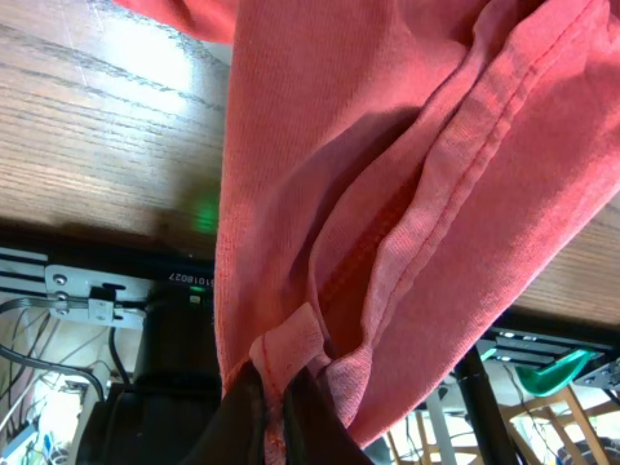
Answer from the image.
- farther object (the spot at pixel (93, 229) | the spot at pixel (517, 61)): the spot at pixel (93, 229)
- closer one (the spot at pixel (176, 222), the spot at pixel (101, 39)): the spot at pixel (101, 39)
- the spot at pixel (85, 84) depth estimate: 20cm
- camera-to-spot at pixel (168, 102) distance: 21cm
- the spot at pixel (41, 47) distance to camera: 19cm
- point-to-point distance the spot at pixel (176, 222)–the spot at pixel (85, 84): 10cm
